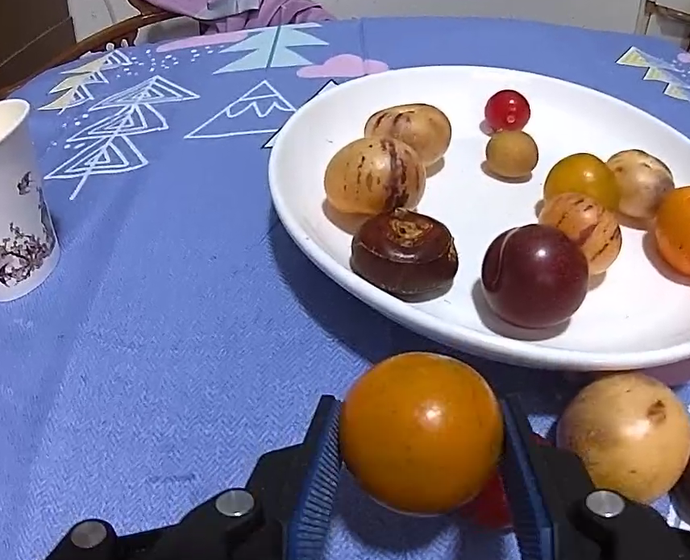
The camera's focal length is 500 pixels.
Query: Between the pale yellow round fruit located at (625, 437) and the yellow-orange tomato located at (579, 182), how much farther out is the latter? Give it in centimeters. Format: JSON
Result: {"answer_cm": 8.6}
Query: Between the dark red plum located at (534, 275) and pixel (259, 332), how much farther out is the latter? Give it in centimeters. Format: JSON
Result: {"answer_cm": 3.7}
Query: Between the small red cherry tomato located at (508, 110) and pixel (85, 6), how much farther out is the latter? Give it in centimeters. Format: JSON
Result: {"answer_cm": 80.0}
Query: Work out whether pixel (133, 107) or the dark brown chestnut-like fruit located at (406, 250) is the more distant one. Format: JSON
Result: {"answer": "pixel (133, 107)"}
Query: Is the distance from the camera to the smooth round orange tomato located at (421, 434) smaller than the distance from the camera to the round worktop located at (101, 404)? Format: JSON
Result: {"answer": true}
